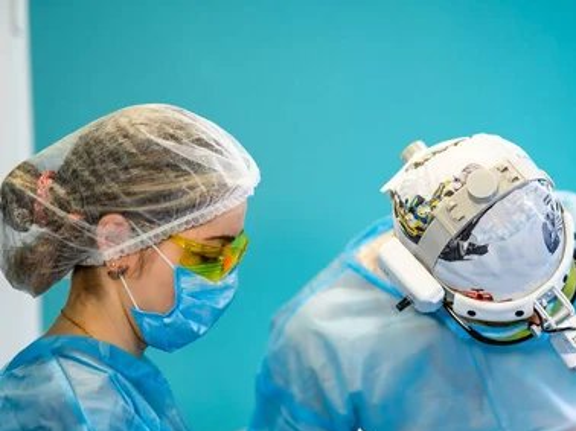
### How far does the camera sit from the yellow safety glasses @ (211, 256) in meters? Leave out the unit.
1.31

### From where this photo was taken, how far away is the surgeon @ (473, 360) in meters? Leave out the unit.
1.51

